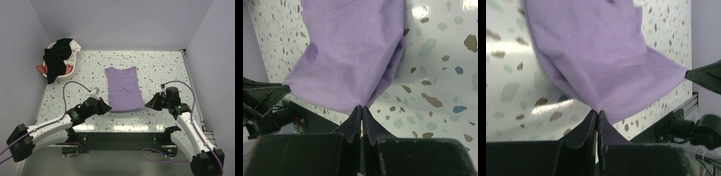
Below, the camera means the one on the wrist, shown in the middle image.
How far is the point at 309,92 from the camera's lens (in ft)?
0.86

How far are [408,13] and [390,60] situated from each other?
6.4cm

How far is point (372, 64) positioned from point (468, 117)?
5.57 inches

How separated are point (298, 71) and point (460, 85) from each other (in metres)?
0.27

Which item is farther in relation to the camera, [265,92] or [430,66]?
[265,92]

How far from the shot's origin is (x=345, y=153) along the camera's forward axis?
1.69 inches

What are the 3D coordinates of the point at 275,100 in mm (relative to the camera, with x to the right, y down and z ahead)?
(-180, 22, 292)

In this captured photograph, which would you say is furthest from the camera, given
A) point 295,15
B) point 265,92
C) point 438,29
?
point 295,15

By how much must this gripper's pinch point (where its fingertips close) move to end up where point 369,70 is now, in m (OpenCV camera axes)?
(0.010, -0.048, 0.071)

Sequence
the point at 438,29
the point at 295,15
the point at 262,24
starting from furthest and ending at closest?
the point at 262,24, the point at 295,15, the point at 438,29

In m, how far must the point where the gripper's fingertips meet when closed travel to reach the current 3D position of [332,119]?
0.27

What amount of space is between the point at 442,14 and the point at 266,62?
735mm

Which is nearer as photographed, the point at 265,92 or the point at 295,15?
the point at 265,92

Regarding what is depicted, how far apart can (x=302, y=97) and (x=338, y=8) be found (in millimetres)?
175

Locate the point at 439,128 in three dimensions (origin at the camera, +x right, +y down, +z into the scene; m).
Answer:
(0.108, 0.055, 0.204)

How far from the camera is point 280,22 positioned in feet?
1.45

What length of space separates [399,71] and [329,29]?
0.15 meters

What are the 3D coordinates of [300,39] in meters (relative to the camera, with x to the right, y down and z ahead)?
(-0.169, -0.137, 0.387)

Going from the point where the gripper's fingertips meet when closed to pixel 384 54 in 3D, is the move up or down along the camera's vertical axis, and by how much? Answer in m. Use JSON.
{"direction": "up", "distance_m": 0.067}

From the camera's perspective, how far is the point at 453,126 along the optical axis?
0.19 meters

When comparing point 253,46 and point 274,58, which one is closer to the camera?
point 274,58

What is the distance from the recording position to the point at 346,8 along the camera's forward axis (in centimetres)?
23.2

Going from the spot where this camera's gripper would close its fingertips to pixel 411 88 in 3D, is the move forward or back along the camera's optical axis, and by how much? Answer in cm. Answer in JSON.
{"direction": "forward", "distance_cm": 6.5}

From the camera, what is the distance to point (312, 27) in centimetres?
29.6

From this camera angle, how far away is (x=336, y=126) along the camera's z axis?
0.39 m

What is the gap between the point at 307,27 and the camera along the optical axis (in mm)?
304

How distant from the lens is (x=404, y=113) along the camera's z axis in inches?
9.29
